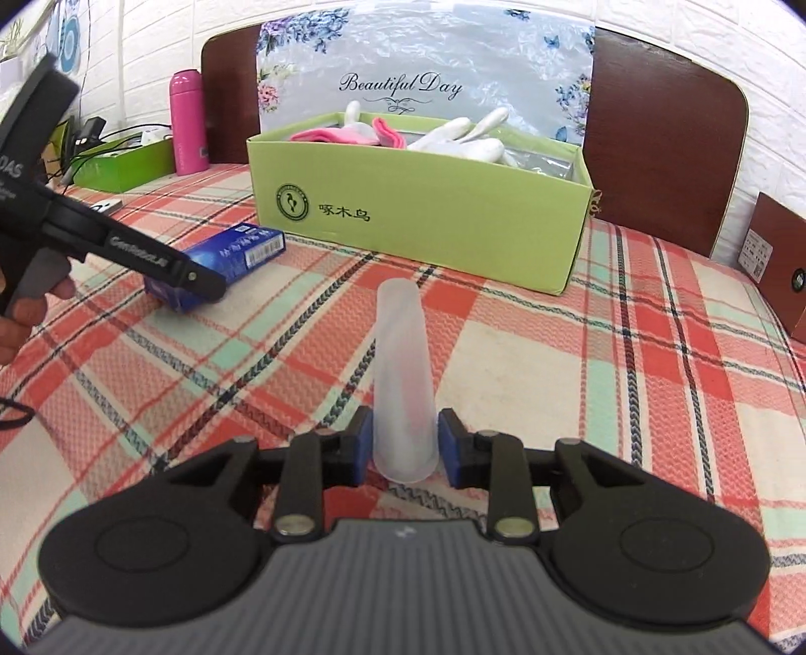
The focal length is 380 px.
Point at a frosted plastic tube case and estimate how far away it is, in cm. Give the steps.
Location: (403, 383)
Opposite edges: (373, 381), (433, 381)
Apparent span = 433 − 373 = 60 px
Physical span ≈ 2.4 cm
Depth = focal length × physical span / apparent span = 380 × 2.4 / 60 = 15.2 cm
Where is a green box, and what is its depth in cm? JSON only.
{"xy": [418, 212], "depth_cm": 26.1}
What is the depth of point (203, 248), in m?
0.242
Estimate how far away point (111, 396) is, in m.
0.160
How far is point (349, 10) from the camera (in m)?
0.364
